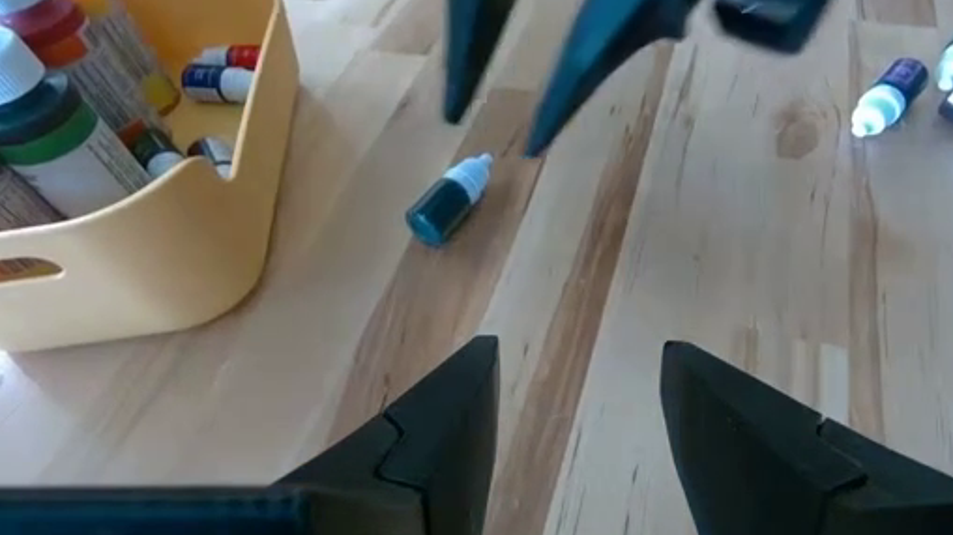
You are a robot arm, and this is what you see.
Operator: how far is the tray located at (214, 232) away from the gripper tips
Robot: around 16.6 centimetres
